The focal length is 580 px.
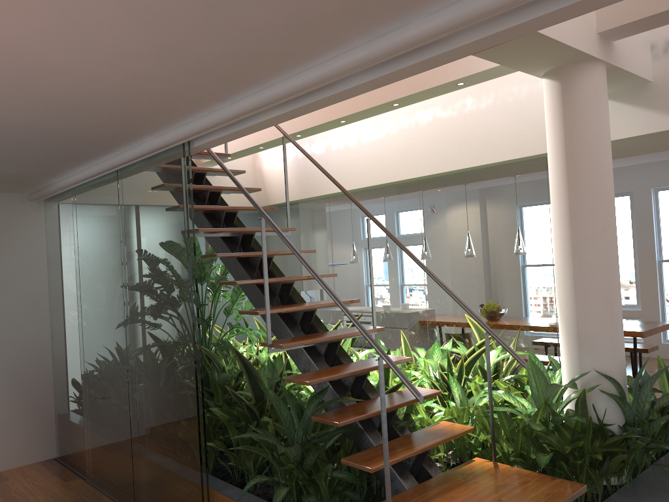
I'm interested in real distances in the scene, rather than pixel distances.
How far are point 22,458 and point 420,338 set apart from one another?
141 inches

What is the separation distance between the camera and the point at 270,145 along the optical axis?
17.7 feet

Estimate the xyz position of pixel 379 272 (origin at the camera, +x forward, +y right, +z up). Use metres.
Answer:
(5.51, 0.43, -0.21)

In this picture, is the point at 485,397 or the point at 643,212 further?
the point at 643,212

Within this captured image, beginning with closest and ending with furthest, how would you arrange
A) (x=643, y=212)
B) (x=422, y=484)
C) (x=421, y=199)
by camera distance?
(x=422, y=484) → (x=421, y=199) → (x=643, y=212)

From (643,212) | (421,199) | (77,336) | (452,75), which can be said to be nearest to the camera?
(452,75)

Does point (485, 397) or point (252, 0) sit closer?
point (252, 0)

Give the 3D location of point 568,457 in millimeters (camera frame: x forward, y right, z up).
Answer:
(2827, 1143, -1006)

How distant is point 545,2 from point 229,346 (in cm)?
357

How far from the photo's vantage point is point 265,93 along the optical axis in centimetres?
240

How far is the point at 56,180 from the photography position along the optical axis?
4477 millimetres

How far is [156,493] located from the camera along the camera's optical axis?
3557 millimetres

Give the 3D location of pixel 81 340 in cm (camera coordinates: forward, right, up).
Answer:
(447, -195, -69)

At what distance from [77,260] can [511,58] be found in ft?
11.3

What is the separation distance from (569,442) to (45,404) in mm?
4360

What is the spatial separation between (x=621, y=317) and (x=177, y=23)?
2636 mm

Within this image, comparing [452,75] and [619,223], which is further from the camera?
[619,223]

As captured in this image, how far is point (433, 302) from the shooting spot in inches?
198

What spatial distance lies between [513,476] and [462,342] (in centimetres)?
211

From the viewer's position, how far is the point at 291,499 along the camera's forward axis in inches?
114

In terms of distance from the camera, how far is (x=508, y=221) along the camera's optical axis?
447 cm

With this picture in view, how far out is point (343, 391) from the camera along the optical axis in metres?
3.08

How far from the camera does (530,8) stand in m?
1.70
